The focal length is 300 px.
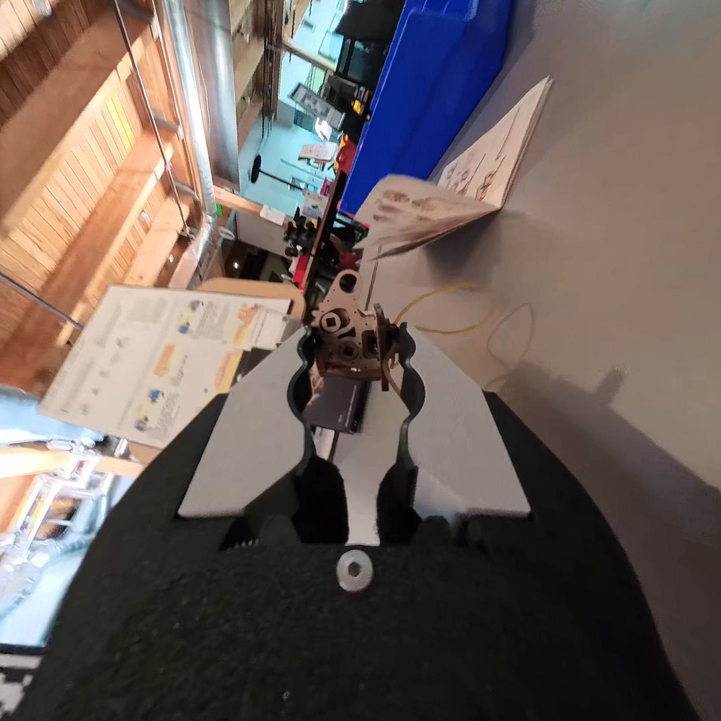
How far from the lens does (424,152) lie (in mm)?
396

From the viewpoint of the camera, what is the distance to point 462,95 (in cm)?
32.6

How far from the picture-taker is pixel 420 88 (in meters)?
0.323

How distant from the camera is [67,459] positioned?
380.3cm

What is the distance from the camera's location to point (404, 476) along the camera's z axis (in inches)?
3.15

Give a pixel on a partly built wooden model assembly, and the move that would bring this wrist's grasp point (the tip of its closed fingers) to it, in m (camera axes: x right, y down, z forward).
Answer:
[349,335], offset (-0.005, 0.003, -0.015)

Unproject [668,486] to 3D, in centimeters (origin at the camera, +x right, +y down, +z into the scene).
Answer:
(9.2, 3.8, 9.1)

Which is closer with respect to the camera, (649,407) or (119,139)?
(649,407)

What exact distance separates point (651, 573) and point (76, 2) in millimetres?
5137

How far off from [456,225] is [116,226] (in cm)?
506.0

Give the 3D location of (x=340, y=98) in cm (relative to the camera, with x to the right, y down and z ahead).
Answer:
(-17.6, -228.8, 264.6)

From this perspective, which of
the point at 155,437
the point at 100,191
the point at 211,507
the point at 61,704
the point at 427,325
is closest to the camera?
the point at 61,704

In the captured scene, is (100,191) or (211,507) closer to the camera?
(211,507)

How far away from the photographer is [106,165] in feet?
12.408

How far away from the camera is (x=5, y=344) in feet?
10.511

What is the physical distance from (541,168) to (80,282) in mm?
4861

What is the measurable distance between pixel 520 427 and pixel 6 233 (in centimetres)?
390.8

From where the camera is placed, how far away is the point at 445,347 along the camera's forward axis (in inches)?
9.48
